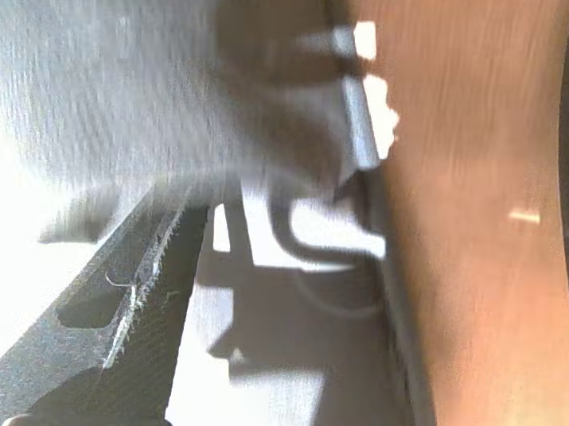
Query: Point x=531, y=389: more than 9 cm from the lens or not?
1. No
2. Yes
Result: 2
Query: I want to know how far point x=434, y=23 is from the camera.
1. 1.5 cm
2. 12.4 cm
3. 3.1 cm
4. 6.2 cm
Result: 2
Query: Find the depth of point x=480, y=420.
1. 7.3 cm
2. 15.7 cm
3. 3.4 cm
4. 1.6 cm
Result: 2
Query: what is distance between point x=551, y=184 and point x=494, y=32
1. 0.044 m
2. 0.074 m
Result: 1
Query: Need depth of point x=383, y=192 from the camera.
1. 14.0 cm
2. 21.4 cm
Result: 1
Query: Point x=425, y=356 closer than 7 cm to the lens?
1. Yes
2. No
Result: 2
